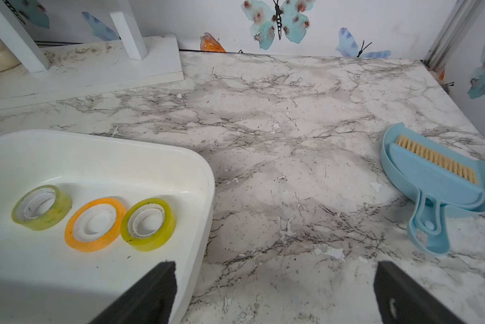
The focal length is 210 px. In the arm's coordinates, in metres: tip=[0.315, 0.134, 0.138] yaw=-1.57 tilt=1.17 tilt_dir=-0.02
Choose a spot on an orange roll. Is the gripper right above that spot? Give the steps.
Orange roll: at (93, 225)
Spot straight below the gripper: (265, 312)
Offset right in the image: about -0.185 m
Offset up in the image: about 0.068 m
Image right, in the arm's axes = (cos(yaw), sin(yaw)) = (cos(-1.57), sin(-1.57)) = (0.001, -1.000)
Image up, in the arm's axes = (-sin(yaw), cos(yaw)) = (1.000, 0.001)
Move = offset right * image right + offset up * image up = -0.185 * (0.001, -1.000) + 0.068 * (1.000, 0.001) = (0.068, 0.185) m
Goal = tip + move = (0.315, 0.134) + (0.068, 0.185) = (0.383, 0.319) m
Length of the move = sqrt(0.068^2 + 0.185^2) = 0.197 m
Lined up (within 0.02 m)? 0.197 >= 0.02, so no
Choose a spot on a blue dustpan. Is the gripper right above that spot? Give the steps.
Blue dustpan: at (438, 244)
Spot straight below the gripper: (265, 312)
Offset right in the image: about 0.165 m
Offset up in the image: about 0.050 m
Image right, in the arm's axes = (cos(yaw), sin(yaw)) = (cos(-1.57), sin(-1.57)) = (0.001, -1.000)
Image up, in the arm's axes = (-sin(yaw), cos(yaw)) = (1.000, 0.001)
Move = offset right * image right + offset up * image up = 0.165 * (0.001, -1.000) + 0.050 * (1.000, 0.001) = (0.050, -0.165) m
Goal = tip + move = (0.315, 0.134) + (0.050, -0.165) = (0.365, -0.031) m
Length of the move = sqrt(0.050^2 + (-0.165)^2) = 0.172 m
Lined up (within 0.02 m)? 0.172 >= 0.02, so no
